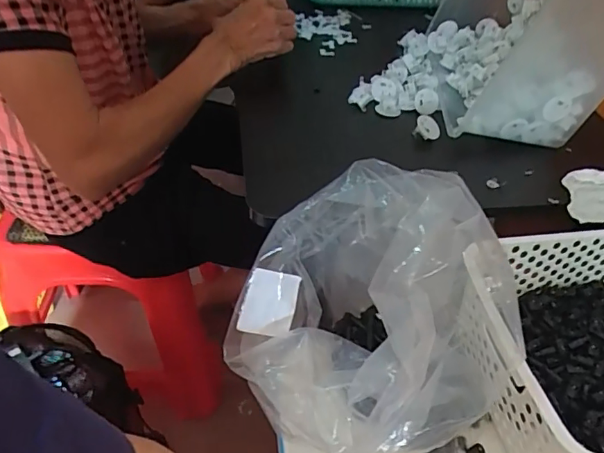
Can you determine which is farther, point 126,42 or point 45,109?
point 126,42

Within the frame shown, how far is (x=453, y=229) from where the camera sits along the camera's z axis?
1.135 feet

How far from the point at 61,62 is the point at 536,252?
1.735 ft

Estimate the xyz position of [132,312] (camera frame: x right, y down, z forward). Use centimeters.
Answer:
(-45.4, 23.1, 137.2)

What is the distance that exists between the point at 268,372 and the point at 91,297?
1069 mm

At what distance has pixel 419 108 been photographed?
68.1 cm

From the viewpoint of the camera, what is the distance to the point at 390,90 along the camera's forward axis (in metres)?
0.685

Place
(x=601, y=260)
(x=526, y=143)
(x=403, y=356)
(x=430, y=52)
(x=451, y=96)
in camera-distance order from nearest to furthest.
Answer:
(x=403, y=356), (x=601, y=260), (x=526, y=143), (x=451, y=96), (x=430, y=52)

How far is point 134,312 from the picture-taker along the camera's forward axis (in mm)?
1371

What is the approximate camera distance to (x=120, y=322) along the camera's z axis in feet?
4.533

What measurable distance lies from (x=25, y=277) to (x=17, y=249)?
2.65 inches

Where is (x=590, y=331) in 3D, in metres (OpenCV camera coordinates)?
(0.279, 0.101, 0.468)

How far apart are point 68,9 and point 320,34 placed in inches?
16.37

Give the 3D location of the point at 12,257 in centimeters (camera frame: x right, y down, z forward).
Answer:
(-47.7, 5.1, 85.5)

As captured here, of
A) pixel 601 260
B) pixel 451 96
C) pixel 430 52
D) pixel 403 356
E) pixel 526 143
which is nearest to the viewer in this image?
pixel 403 356

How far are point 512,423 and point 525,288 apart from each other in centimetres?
16.0

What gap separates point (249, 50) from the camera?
69.0 centimetres

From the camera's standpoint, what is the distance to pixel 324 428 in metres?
0.365

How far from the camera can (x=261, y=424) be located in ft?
3.653

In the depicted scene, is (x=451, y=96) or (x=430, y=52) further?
(x=430, y=52)

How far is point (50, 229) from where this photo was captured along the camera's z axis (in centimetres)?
76.9

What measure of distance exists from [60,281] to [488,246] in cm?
71.9

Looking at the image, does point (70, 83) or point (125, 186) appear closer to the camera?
point (70, 83)
